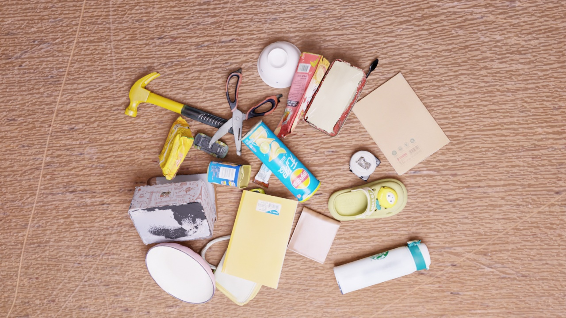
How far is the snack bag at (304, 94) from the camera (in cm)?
95.9
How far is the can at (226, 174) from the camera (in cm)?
98.5
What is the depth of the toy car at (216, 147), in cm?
102.2
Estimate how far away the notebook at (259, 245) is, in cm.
96.3
